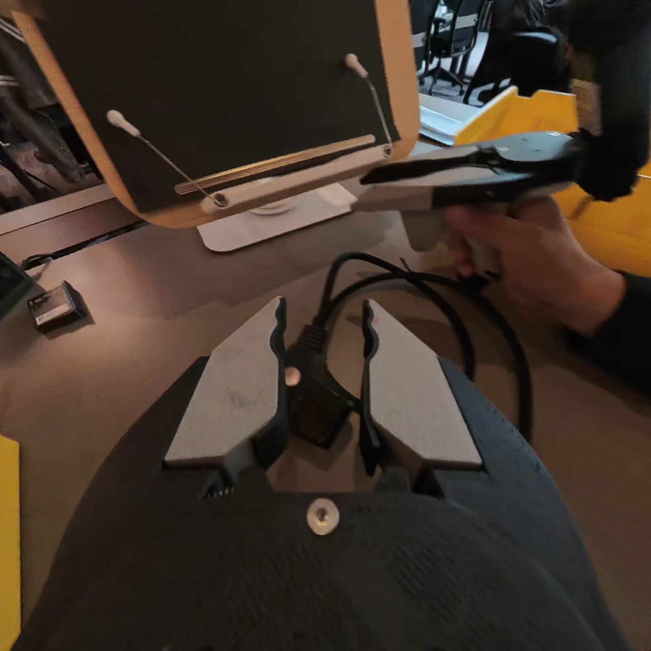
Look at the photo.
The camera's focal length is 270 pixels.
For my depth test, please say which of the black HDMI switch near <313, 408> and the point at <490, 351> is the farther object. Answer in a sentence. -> Of the pair the black HDMI switch near <313, 408> and the point at <490, 351>, the one farther out is the point at <490, 351>.
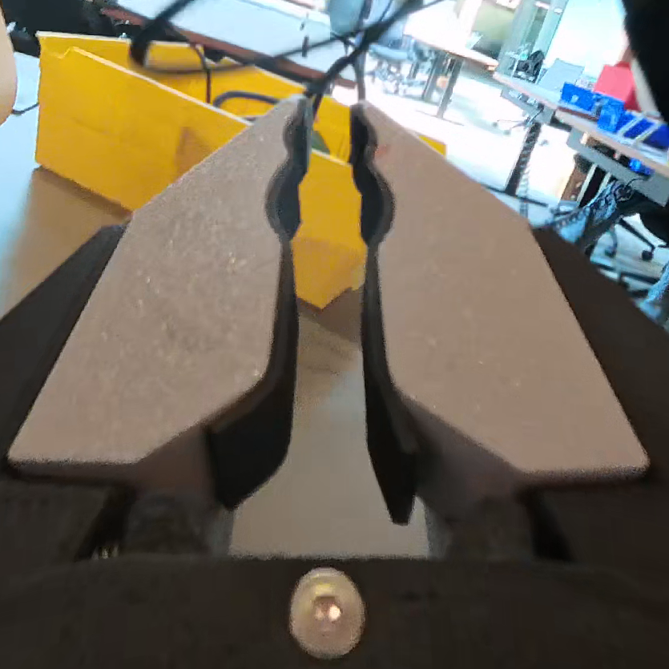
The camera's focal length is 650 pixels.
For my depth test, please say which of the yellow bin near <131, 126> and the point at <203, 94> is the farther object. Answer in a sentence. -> Of the pair the yellow bin near <131, 126> and the point at <203, 94>, the one farther out is the point at <203, 94>.
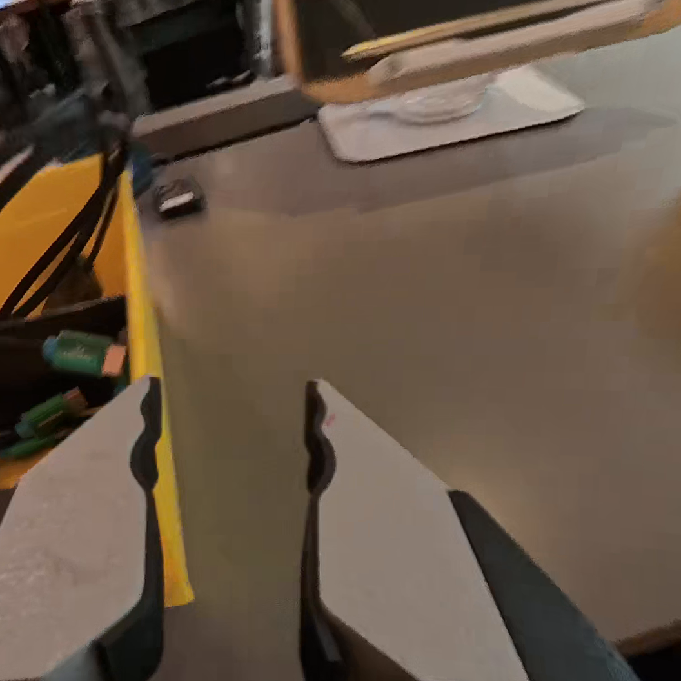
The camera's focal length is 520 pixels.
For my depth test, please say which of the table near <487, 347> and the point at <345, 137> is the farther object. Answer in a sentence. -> Of the pair the table near <487, 347> and the point at <345, 137>, the one farther out is the point at <345, 137>.
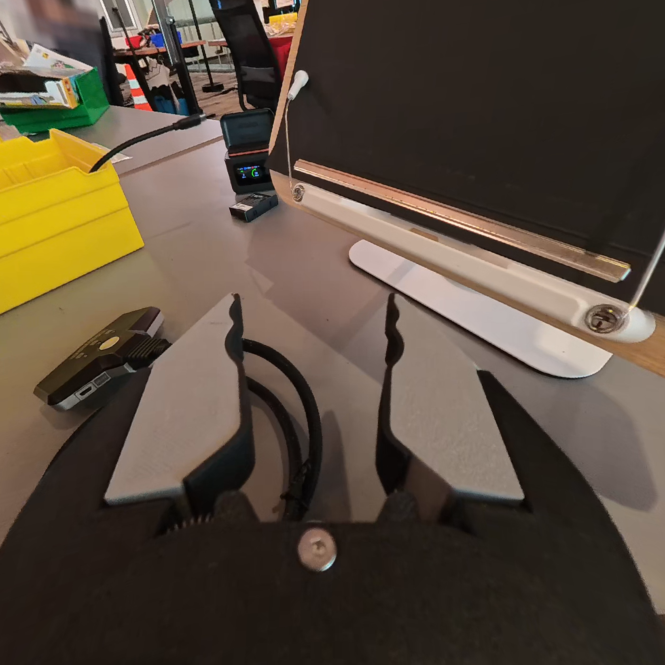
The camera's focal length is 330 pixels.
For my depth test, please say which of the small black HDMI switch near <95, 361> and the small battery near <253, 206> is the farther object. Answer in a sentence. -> Of the pair the small black HDMI switch near <95, 361> and the small battery near <253, 206>, the one farther out is the small battery.
